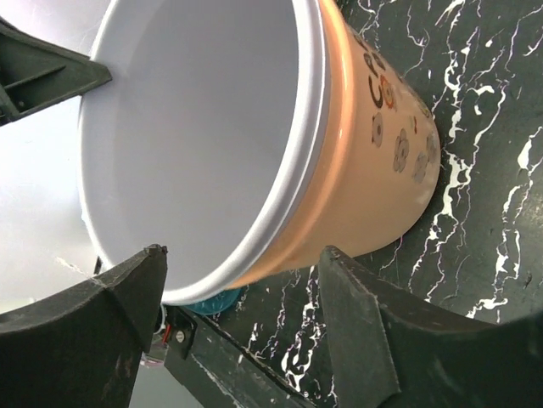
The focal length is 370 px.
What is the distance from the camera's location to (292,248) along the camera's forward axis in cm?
21.6

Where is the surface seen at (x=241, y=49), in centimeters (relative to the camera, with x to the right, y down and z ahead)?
(-2.8, -14.0, 33.3)

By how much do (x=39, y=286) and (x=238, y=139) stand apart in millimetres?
696

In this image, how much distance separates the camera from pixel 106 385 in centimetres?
8.8

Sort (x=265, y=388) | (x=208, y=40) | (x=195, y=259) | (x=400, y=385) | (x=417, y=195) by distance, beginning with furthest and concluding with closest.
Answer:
(x=265, y=388), (x=417, y=195), (x=208, y=40), (x=195, y=259), (x=400, y=385)

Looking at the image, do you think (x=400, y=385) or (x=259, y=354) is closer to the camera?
(x=400, y=385)

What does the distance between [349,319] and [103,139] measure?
0.298 meters

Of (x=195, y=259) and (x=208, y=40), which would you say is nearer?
(x=195, y=259)

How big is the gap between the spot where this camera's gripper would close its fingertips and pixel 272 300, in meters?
0.386

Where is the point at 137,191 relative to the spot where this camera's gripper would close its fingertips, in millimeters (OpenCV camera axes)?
(-110, -30, 182)

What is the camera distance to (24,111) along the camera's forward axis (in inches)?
11.12

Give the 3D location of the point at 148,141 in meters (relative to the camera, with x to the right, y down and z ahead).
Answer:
(-0.116, -0.058, 0.341)

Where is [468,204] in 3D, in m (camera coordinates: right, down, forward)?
(0.195, 0.000, 0.368)

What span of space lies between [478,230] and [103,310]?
36.3cm

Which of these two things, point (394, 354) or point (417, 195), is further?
point (417, 195)

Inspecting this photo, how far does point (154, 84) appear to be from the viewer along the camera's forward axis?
33.1 centimetres

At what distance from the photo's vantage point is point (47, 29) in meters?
0.693

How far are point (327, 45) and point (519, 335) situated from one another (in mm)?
170

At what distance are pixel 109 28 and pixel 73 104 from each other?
1.785 feet

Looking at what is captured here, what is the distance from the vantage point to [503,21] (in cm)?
36.9

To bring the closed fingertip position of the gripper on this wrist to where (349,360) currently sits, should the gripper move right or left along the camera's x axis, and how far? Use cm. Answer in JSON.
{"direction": "right", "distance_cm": 3.4}

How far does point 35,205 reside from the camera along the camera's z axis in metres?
0.755

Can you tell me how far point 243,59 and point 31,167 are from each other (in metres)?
0.612

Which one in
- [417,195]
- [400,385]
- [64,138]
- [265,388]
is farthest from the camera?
[64,138]

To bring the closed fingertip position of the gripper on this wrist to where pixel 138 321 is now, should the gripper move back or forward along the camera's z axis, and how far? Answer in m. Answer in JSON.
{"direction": "back", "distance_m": 0.038}

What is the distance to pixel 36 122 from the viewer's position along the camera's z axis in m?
0.719

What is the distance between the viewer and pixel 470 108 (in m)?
0.379
